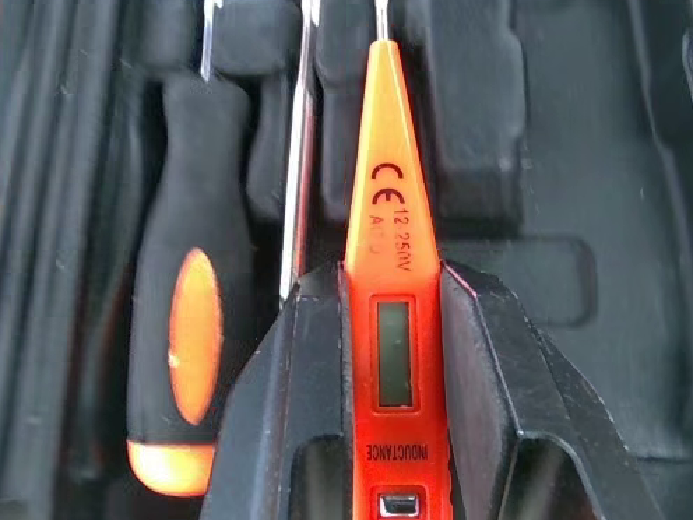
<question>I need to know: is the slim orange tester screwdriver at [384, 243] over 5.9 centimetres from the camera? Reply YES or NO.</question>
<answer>YES.</answer>
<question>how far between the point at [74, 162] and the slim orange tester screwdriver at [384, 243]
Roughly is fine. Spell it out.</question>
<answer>Seven centimetres.</answer>
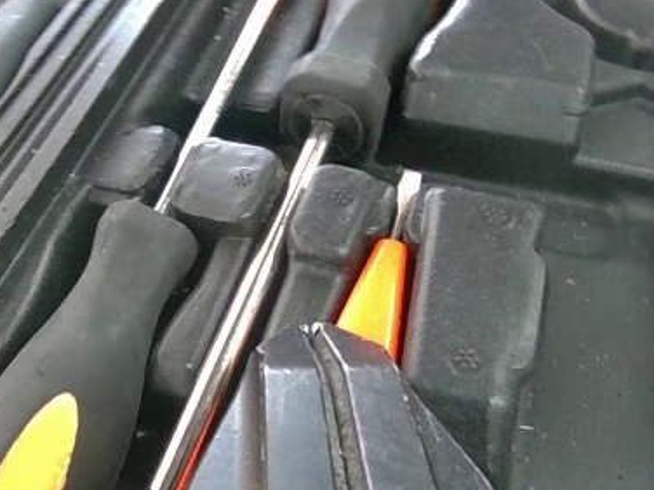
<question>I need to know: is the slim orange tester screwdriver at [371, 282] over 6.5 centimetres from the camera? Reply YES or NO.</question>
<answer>YES.</answer>
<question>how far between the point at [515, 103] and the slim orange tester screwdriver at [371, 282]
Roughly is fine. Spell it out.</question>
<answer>Five centimetres.</answer>
